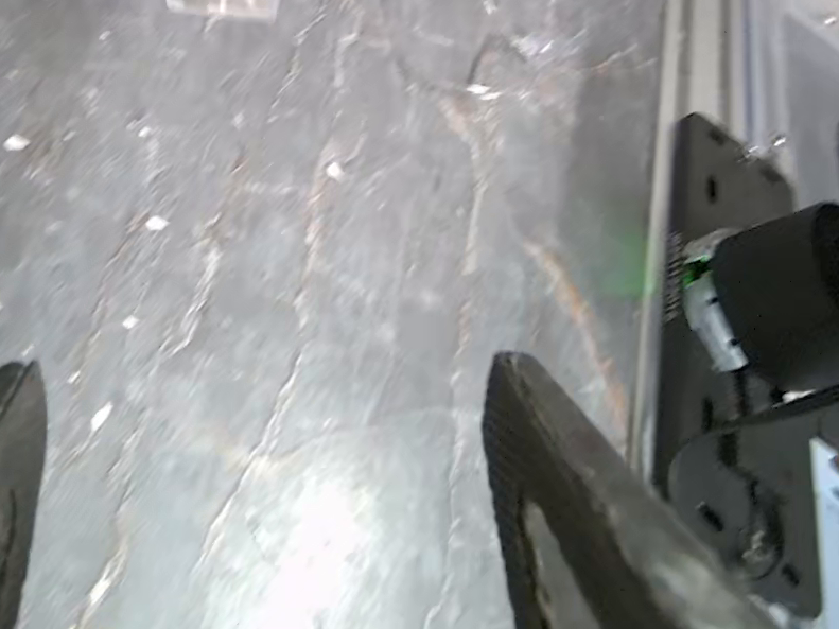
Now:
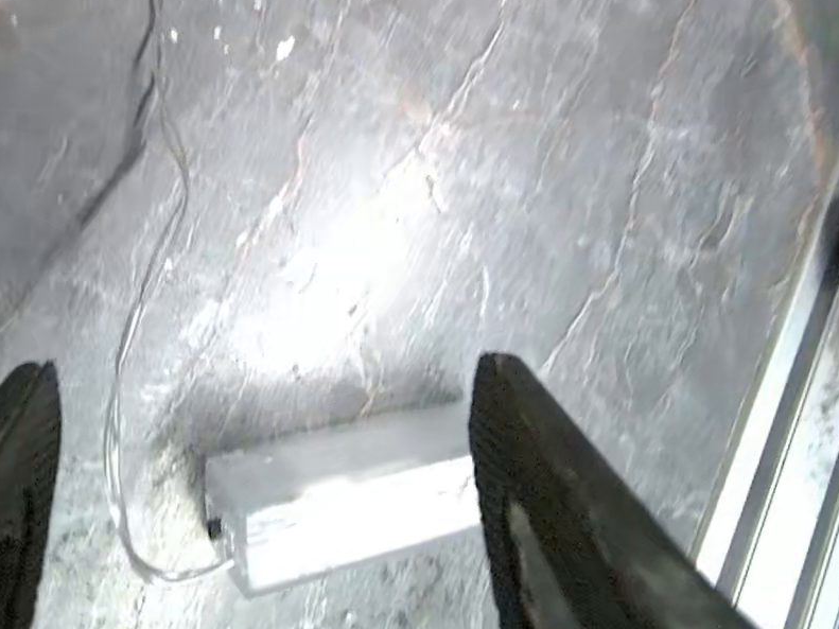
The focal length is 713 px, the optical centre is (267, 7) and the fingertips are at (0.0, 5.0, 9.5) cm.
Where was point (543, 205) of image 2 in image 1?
[368, 521]
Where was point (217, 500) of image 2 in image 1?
out of view
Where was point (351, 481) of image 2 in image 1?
out of view
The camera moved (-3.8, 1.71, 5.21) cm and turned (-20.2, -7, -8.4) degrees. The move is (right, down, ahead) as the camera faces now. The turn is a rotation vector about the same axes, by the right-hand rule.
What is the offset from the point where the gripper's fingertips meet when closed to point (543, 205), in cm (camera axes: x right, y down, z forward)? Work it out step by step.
Same point in image 1: (368, 521)
Lens distortion: small
Corrected for the turn = (368, 521) rotated by (20.2, 7, 8.4) degrees = (386, 225)
Shift in x = 386 - 543 = -157 px
Pixels from centre = 386 - 267 = 119 px
Depth = (focal length * move right - pixels from centre * move ahead) / shift = (713 * (-3.8) - 119 * 5.21) / (-157) = (-2709.4 - 619.99) / (-157) = -3329.39 / (-157) = 21.2 cm
Right of the camera ≈ 8.2 cm
Down from the camera ≈ 5.5 cm
From the fingertips = (right, down, depth) - fingertips = (8.2, 5.5, 21.2) - (0.0, 5.0, 9.5) = (8.2, 0.5, 11.7) cm
Between the fingers? no
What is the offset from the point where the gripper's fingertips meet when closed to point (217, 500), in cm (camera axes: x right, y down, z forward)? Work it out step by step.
Same point in image 1: out of view, so can't triangulate
Depth by eye ≈ 16.5 cm
Right of the camera ≈ -1.1 cm
Down from the camera ≈ 10.7 cm
From the fingertips = (right, down, depth) - fingertips = (-1.1, 10.7, 16.5) - (0.0, 5.0, 9.5) = (-1.1, 5.7, 7.0) cm
Between the fingers? no
